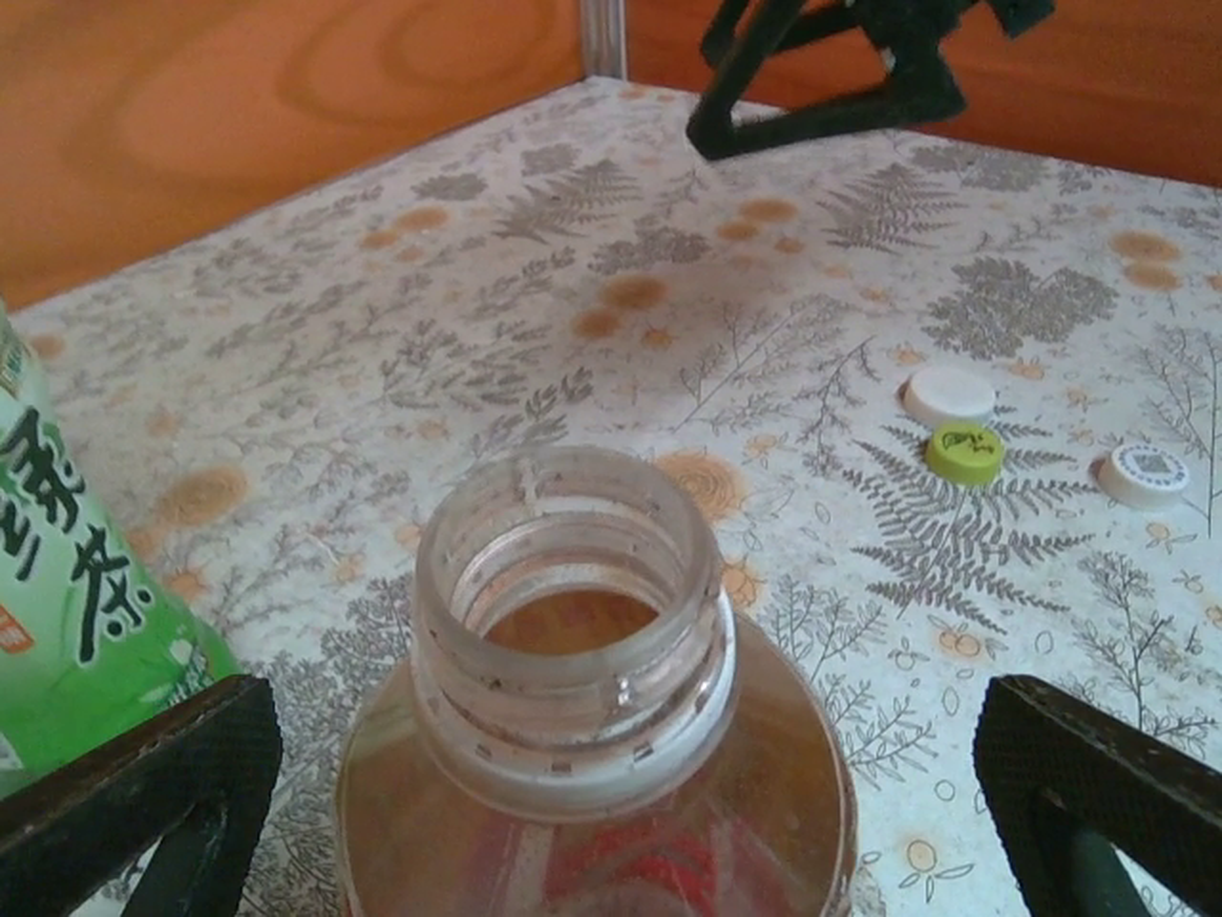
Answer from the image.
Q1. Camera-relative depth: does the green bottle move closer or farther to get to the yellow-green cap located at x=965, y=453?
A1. farther

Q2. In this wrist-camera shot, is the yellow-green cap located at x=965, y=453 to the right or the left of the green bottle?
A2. right

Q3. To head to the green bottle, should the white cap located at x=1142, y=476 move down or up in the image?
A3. down

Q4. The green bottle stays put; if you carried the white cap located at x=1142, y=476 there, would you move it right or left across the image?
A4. left

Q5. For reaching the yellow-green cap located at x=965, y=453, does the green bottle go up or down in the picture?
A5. up

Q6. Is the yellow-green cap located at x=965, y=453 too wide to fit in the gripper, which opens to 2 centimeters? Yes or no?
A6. yes

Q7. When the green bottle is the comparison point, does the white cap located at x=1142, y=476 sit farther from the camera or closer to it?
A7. farther

